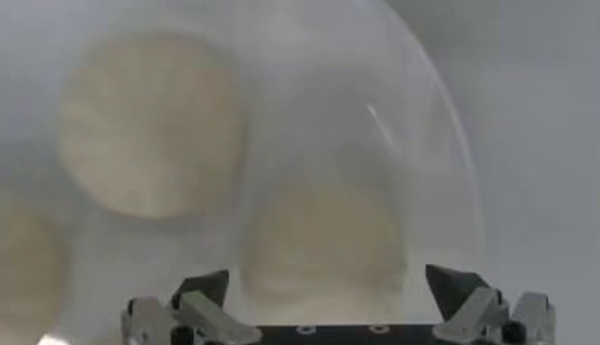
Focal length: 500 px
Which one is closer up, the surface at (5, 344) or the surface at (475, 252)?
The surface at (5, 344)
How far does the surface at (448, 154) lie from the point of view of this shot? (in centimeters)
25.7 cm
From where this photo was taken, how far away is the surface at (577, 125)? (in centimeters)
29.4 cm
Checking: how far is the surface at (171, 203) from my camera right now? (in centimeters)
23.3 cm
